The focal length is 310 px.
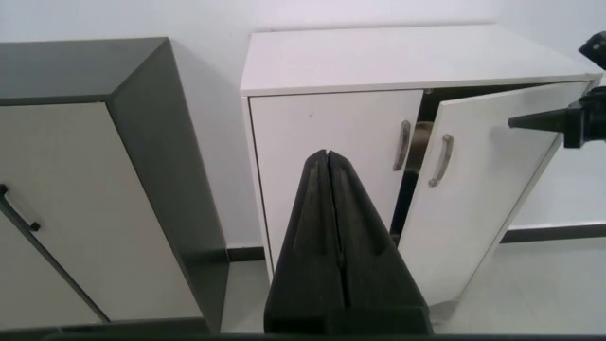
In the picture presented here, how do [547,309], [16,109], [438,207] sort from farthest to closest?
[547,309]
[438,207]
[16,109]

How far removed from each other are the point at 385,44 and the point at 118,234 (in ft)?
1.866

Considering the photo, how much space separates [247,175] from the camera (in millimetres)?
812

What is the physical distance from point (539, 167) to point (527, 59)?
185 mm

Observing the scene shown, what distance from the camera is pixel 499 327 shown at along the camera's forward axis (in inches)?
34.09

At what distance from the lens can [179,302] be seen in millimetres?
708

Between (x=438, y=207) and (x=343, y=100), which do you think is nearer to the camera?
(x=343, y=100)

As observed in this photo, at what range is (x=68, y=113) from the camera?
404 mm

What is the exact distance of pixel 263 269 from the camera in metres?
0.999

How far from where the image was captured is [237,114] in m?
0.699

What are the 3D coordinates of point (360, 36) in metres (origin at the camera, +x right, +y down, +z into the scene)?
(0.105, -0.245, 0.555)

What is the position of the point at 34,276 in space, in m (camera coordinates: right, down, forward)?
(-0.528, 0.204, 0.613)

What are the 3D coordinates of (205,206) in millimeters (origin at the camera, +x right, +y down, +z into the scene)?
(-244, 83, 795)

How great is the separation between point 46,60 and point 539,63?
0.764m

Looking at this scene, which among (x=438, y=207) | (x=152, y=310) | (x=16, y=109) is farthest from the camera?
(x=152, y=310)

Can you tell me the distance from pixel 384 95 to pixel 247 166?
46.0 centimetres

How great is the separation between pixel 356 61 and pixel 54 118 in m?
0.423

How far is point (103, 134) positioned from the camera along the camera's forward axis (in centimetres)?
42.4

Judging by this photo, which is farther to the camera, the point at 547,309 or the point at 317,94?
the point at 547,309

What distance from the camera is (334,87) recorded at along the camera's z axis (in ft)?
1.326

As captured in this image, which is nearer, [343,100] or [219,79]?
[343,100]

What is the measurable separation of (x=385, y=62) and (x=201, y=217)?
1.770 ft

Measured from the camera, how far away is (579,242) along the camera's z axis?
1055 millimetres
